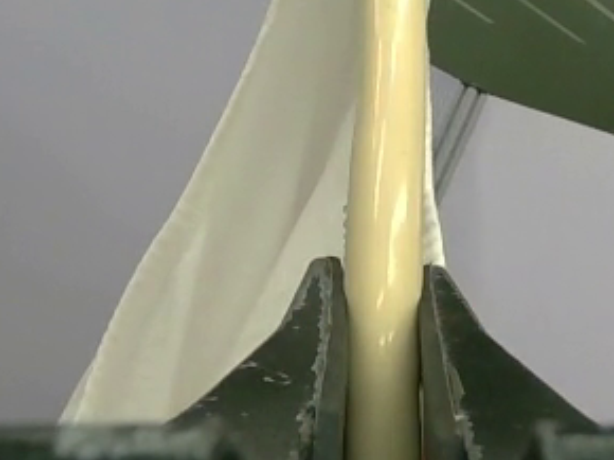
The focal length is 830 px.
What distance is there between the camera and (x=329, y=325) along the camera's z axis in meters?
0.112

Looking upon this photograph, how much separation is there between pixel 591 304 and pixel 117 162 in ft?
1.854

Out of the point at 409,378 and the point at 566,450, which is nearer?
the point at 566,450

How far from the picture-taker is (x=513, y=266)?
104.8cm

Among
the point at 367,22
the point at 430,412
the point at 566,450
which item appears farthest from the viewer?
the point at 367,22

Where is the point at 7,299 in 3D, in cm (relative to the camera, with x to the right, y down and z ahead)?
(-31.7, 7.3, 93.3)

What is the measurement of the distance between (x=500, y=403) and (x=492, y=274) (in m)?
1.011

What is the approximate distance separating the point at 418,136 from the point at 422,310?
0.099 ft

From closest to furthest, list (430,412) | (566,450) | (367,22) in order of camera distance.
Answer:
(566,450) < (430,412) < (367,22)

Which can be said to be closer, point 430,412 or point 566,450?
point 566,450

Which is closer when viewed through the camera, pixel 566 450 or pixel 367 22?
pixel 566 450

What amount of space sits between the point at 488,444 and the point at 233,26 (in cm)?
95.4

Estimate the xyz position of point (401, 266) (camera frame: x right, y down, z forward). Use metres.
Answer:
(0.014, 0.005, 0.124)

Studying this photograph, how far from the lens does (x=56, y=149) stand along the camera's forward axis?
0.919 metres

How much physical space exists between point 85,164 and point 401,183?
33.49 inches

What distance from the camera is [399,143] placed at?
132 millimetres

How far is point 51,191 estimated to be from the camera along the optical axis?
0.927 m

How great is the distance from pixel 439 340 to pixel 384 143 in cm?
3.9

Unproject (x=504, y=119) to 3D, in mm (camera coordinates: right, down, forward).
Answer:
(279, -154, 1137)

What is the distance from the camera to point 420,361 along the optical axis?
0.390 ft

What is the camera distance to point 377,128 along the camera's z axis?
0.133 m

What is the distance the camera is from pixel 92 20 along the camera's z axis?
2.972 feet

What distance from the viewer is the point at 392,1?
142mm
